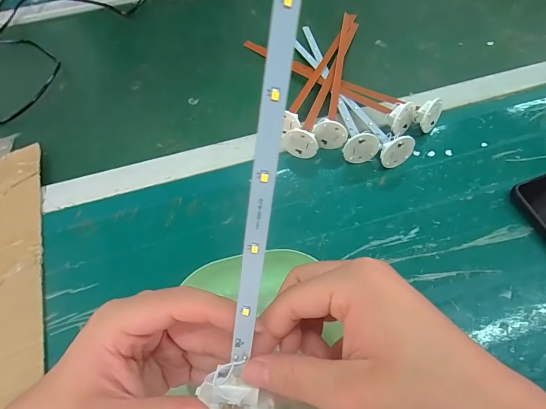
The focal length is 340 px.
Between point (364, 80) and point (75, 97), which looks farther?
point (75, 97)

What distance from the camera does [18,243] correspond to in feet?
1.20

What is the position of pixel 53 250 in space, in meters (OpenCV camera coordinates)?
(-0.219, 0.046, 0.363)

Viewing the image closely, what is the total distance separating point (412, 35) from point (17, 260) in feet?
1.90

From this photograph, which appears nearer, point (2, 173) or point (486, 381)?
point (486, 381)

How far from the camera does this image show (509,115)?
38.7cm

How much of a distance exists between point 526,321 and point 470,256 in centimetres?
6.6

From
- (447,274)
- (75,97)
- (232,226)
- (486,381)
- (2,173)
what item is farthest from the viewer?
(75,97)

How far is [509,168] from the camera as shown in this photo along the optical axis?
35.1cm

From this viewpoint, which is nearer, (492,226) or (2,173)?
(492,226)

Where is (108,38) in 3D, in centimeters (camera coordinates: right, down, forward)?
(-27.1, -27.7, 59.4)

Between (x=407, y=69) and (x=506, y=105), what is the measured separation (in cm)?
13.5

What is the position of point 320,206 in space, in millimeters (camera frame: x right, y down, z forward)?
(49, 2, 352)

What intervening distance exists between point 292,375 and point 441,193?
0.26 m

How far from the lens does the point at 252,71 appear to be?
19.54 inches

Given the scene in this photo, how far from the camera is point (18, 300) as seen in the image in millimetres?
333

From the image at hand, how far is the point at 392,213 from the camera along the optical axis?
13.23 inches

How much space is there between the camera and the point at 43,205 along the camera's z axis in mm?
390

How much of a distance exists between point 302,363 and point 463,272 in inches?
8.29

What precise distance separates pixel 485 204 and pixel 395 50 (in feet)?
0.91

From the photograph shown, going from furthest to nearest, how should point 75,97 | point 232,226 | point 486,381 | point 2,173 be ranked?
point 75,97, point 2,173, point 232,226, point 486,381

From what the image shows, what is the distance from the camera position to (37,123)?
18.96 inches

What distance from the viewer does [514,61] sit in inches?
17.59
